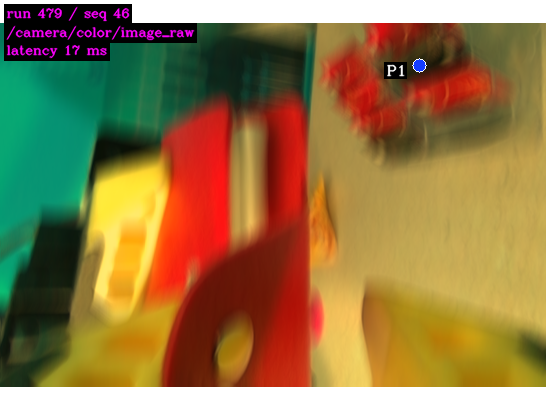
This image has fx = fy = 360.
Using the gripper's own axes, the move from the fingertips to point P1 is 11.8 centimeters right, 1.9 centimeters up and 25.9 centimeters forward.
